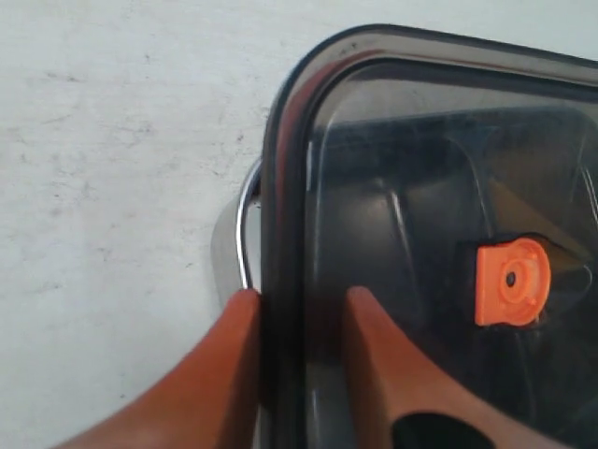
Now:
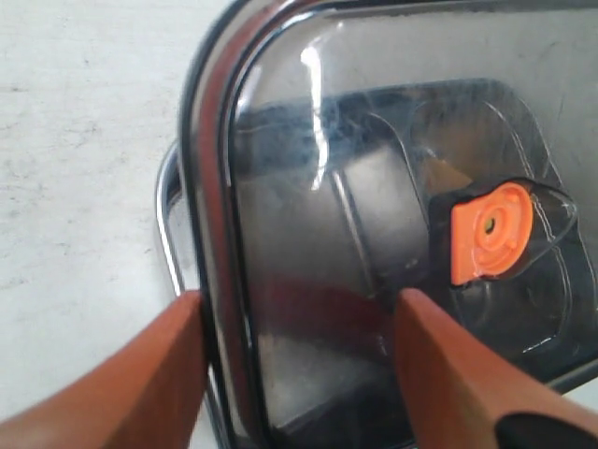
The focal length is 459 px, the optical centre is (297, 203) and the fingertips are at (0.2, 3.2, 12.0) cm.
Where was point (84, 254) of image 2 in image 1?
[124, 262]
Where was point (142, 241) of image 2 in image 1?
[184, 254]
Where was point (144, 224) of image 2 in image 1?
[188, 235]
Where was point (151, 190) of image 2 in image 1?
[199, 200]
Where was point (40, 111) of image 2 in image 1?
[95, 105]
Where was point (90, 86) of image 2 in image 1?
[148, 83]
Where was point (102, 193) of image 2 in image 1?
[149, 198]
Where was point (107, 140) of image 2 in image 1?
[160, 143]
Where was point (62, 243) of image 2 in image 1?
[102, 248]
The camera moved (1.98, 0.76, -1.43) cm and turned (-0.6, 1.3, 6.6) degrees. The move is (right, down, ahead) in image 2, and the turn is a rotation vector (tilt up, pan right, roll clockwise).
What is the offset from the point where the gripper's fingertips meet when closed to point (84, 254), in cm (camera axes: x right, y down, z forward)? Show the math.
Same point in image 1: (124, 262)
Lens distortion: small
With the camera's turn undone = (124, 262) rotated by (0.6, -1.3, -6.6) degrees = (120, 278)
Parallax in x = 120 - 84 = 36 px
Pixels from centre = 120 - 297 = -177 px
Depth = (focal length · move right - pixels from centre · move ahead) / parallax = (459 · 1.98 - (-177) · (-1.43)) / 36 = (908.82 - 253.11) / 36 = 655.71 / 36 = 18.2 cm
Right of the camera = (x - centre x) · depth / focal length = (84 - 297) · 18.2 / 459 = -8.4 cm
Down from the camera = (y - centre y) · depth / focal length = (254 - 203) · 18.2 / 459 = 2.0 cm
Offset = (right, down, depth) - fingertips = (-8.4, 2.0, 18.2) - (0.2, 3.2, 12.0) = (-8.6, -1.2, 6.2) cm
Would closing now pinch that exact spot? no
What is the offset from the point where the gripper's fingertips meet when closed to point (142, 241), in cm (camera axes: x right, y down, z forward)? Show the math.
Same point in image 1: (184, 254)
Lens distortion: small
With the camera's turn undone = (184, 254) rotated by (0.6, -1.3, -6.6) degrees = (179, 263)
Parallax in x = 179 - 142 = 37 px
Pixels from centre = 179 - 297 = -118 px
Depth = (focal length · move right - pixels from centre · move ahead) / parallax = (459 · 1.98 - (-118) · (-1.43)) / 37 = (908.82 - 168.74) / 37 = 740.08 / 37 = 20.0 cm
Right of the camera = (x - centre x) · depth / focal length = (142 - 297) · 20.0 / 459 = -6.8 cm
Down from the camera = (y - centre y) · depth / focal length = (241 - 203) · 20.0 / 459 = 1.7 cm
Offset = (right, down, depth) - fingertips = (-6.8, 1.7, 20.0) - (0.2, 3.2, 12.0) = (-7.0, -1.5, 8.0) cm
Would closing now pinch that exact spot? no
